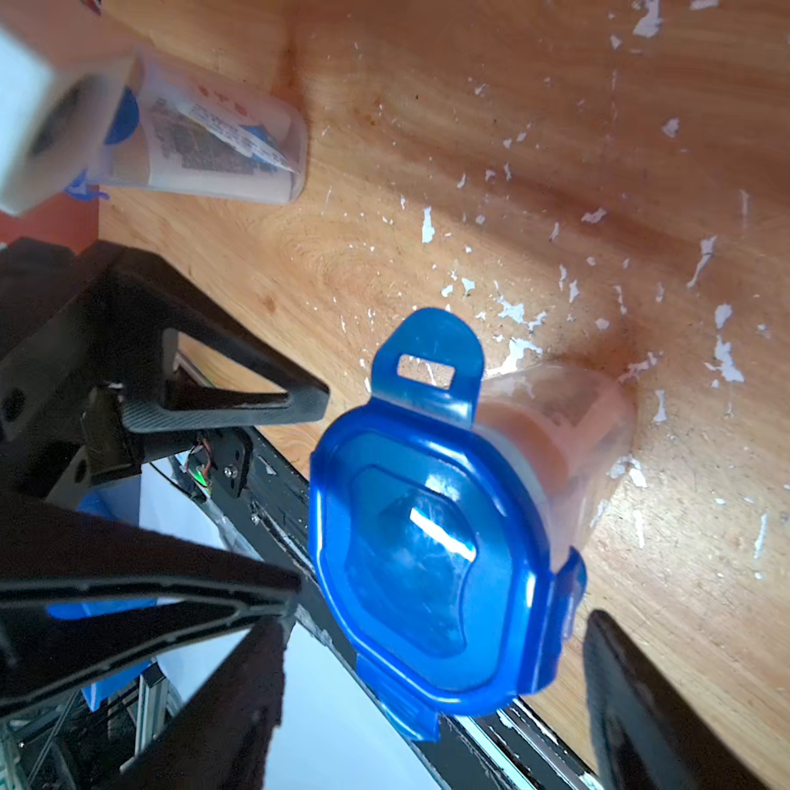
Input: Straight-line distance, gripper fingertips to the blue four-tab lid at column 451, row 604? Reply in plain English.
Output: From the end effector fingertips to the blue four-tab lid at column 451, row 604 it is 3.3 cm.
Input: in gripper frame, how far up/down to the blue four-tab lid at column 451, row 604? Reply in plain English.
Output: In the gripper's own frame, the vertical correction needed to align with the blue four-tab lid at column 451, row 604 is 2.1 cm down.
